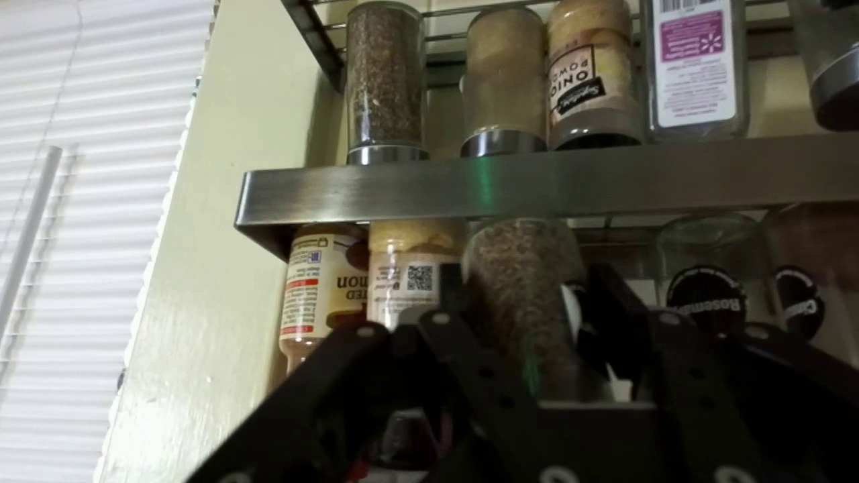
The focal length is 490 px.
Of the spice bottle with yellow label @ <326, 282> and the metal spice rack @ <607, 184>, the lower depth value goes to the metal spice rack.
